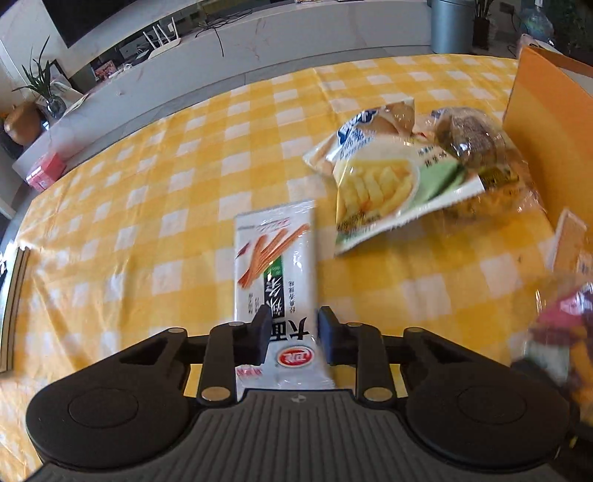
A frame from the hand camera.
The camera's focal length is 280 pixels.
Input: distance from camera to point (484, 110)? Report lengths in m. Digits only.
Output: 0.218
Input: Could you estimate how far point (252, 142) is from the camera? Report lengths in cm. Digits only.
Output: 24.6
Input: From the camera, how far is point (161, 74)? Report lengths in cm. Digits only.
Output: 113.8
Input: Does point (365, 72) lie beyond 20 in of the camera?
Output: No.
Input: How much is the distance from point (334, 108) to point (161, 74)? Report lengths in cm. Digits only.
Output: 140.7
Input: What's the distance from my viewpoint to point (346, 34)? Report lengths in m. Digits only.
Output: 1.111
